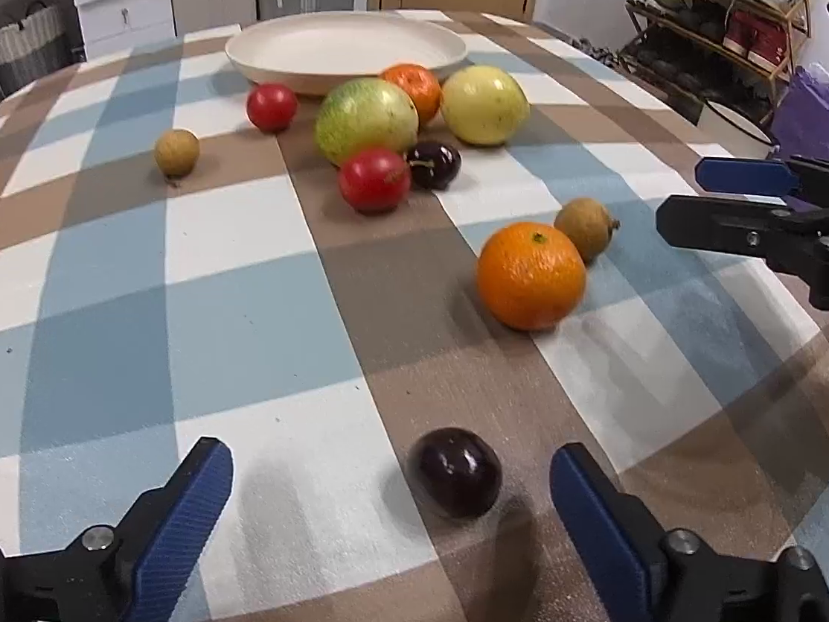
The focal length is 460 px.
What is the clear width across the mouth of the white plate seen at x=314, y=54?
about 19 centimetres
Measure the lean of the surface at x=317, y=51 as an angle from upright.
about 86°
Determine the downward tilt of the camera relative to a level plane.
about 49°
